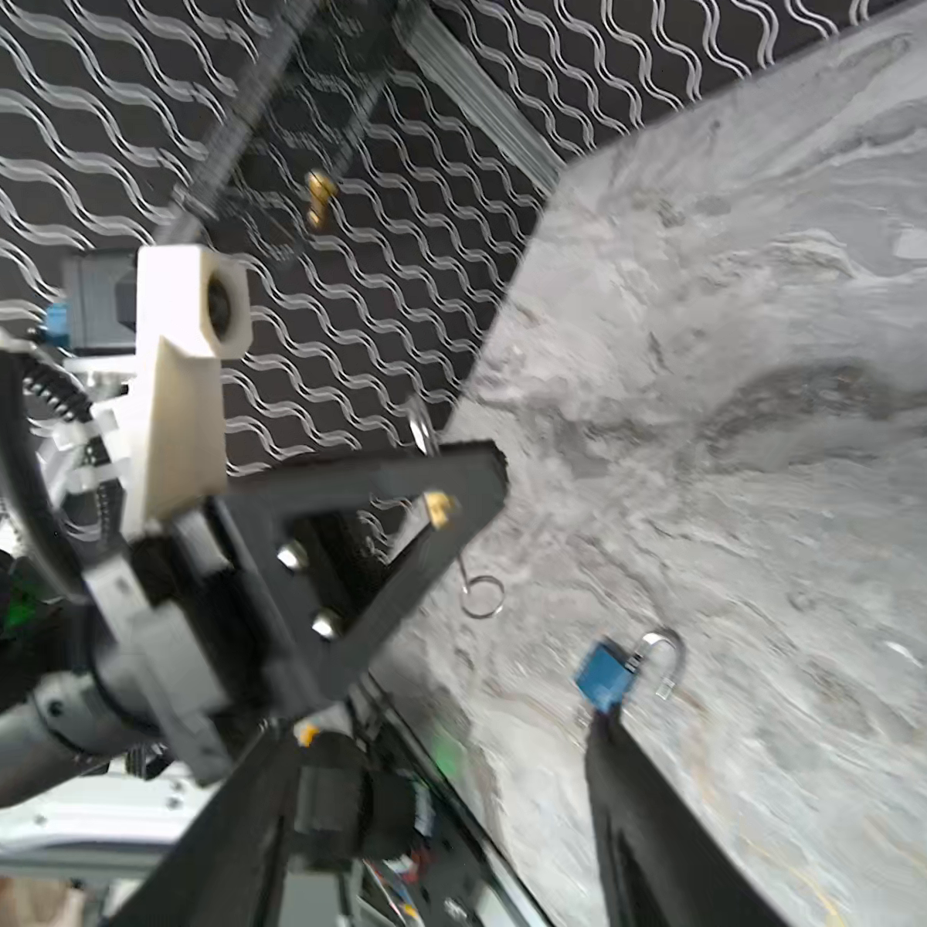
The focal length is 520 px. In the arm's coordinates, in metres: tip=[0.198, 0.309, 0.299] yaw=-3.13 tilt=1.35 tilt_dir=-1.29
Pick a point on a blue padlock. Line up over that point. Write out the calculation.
Blue padlock: pixel (609, 670)
Spot straight below the gripper: (921, 879)
Gap right in the image: about -0.123 m
Gap up in the image: about 0.121 m
Image right, in the arm's axes = (cos(yaw), sin(yaw)) = (cos(-3.13), sin(-3.13)) = (-1.000, -0.012)
Image up, in the arm's axes = (-sin(yaw), cos(yaw)) = (0.012, -1.000)
Move = gap right * image right + gap up * image up = -0.123 * (-1.000, -0.012) + 0.121 * (0.012, -1.000) = (0.124, -0.120) m
New position = tip + move = (0.198, 0.309) + (0.124, -0.120) = (0.322, 0.189) m
Length of the move = sqrt(0.124^2 + (-0.120)^2) = 0.173 m
Lined up already (within 0.02 m)? 0.173 >= 0.02, so no
